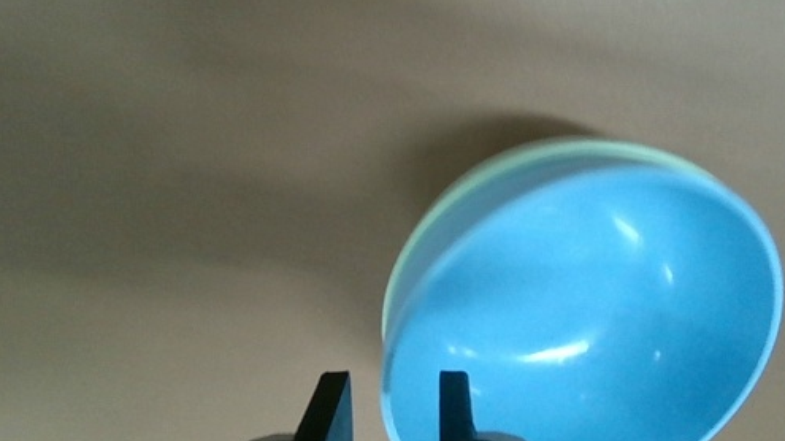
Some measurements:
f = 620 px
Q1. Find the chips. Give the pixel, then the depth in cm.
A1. This photo doesn't show any chips.

Q2. Point to the green bowl, then give the depth in cm.
A2. (x=427, y=238), 21 cm

